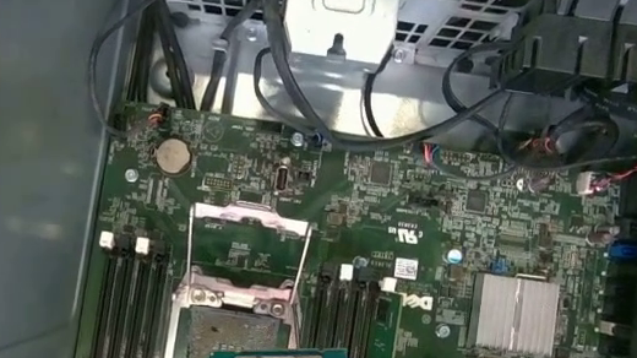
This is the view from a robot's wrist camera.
If the finned heat sink at column 520, row 314 stays put, which way does the cpu cover at column 245, row 216 go to reach it, right or left? -> right
Measured from the finned heat sink at column 520, row 314, is the cpu cover at column 245, row 216 up or down in the camera frame? -> up
With the gripper camera view in mind, would the finned heat sink at column 520, row 314 be wider than 8 cm? Write 1 for yes and 0 for no. -> 0
